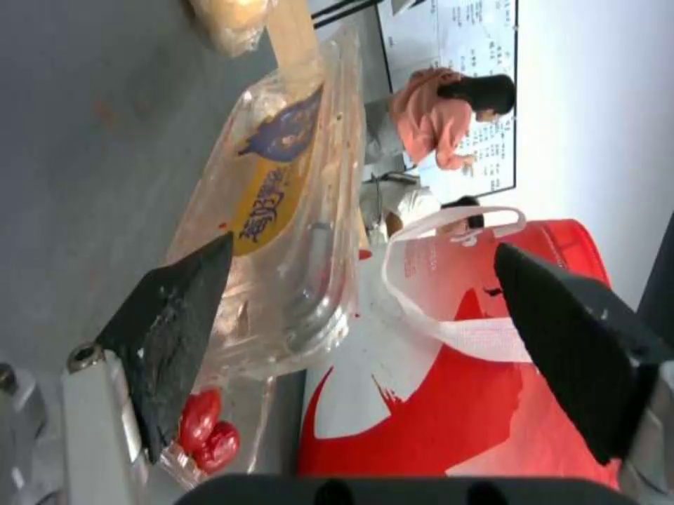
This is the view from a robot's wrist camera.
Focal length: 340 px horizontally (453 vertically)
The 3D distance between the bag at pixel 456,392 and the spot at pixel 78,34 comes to 11.3 inches.
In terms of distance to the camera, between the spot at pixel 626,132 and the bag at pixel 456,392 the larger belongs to the spot at pixel 626,132.
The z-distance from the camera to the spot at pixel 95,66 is 6.8 inches.
